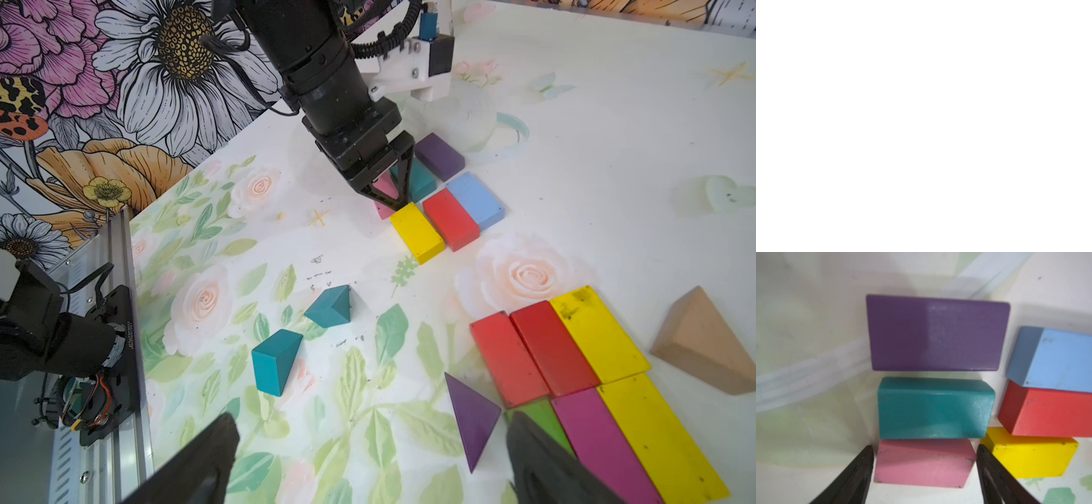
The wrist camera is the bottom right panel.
Now find how far the surface at (876, 265) is from the adjoining teal painted brick near (934, 409). Use inches.

My estimate is 2.7 inches.

How far are the pink painted brick near (921, 467) and the surface at (951, 474) from each other, in inches?

Just about 0.8 inches.

How long would a straight line from the surface at (903, 337) to the surface at (1017, 426) be, in inches?

My estimate is 3.1 inches.

Give me the range from the camera to the pink painted brick near (921, 467). Use inches.

3.4 inches, roughly.

Tell which is farther away: the surface at (951, 474) or the surface at (903, 337).

The more distant is the surface at (951, 474).

